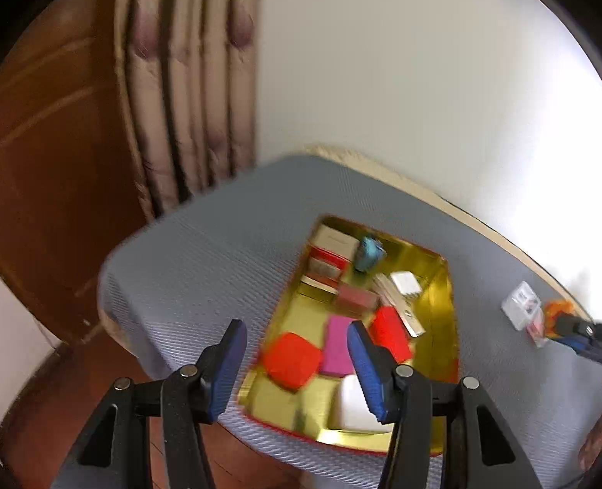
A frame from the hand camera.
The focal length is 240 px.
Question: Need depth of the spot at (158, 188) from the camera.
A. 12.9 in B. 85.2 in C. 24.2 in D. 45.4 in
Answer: C. 24.2 in

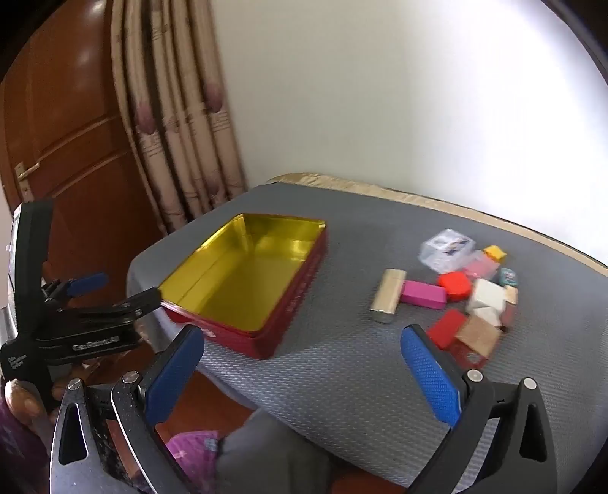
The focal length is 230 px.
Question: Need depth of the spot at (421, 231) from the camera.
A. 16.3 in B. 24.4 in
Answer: A. 16.3 in

